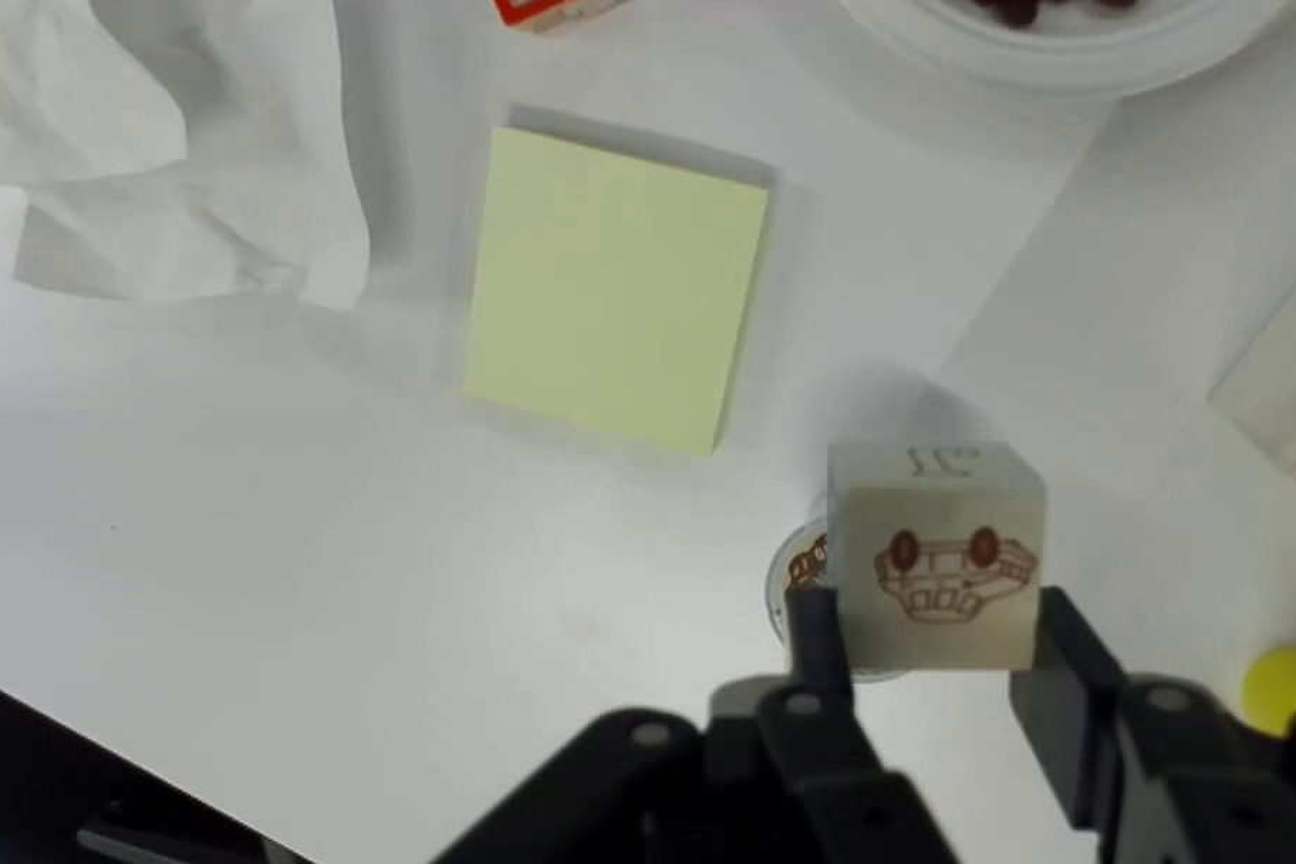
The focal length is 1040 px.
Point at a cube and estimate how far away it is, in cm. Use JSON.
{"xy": [935, 513], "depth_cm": 15.4}
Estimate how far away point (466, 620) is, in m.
0.344
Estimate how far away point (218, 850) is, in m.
1.160
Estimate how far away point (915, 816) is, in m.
0.098
